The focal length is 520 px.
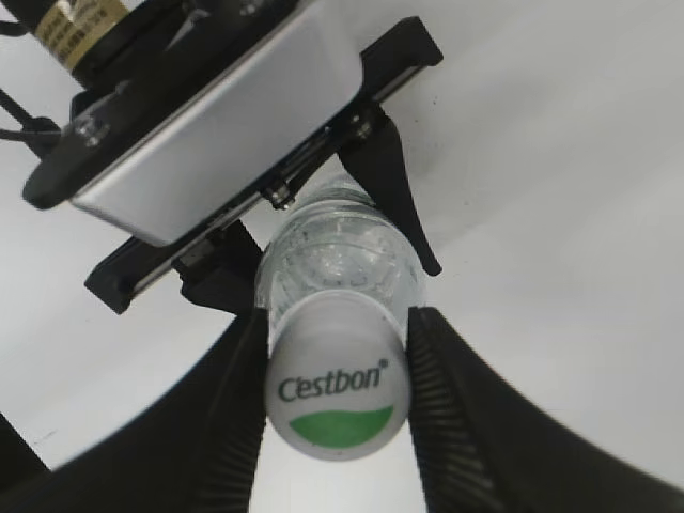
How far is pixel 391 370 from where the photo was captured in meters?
0.101

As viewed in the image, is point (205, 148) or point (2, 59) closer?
point (205, 148)

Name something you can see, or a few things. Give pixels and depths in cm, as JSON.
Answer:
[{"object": "white cap", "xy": [337, 389], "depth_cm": 10.1}]

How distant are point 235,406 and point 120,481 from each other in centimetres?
2.7

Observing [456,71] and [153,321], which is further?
[153,321]

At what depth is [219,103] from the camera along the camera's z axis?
10.3 cm

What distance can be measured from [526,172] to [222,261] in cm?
16.6

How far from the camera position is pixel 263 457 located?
306mm

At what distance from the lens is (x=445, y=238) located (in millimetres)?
281

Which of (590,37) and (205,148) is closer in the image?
(205,148)

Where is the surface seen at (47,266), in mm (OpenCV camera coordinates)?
(-166, 17, 296)

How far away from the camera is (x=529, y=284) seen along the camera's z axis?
0.282 meters

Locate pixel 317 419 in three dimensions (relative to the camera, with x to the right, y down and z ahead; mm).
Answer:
(-5, 35, 102)

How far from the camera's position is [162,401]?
0.081 m

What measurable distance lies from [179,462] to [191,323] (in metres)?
0.241

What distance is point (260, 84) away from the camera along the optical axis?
0.104 meters

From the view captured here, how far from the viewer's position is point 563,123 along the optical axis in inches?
10.55
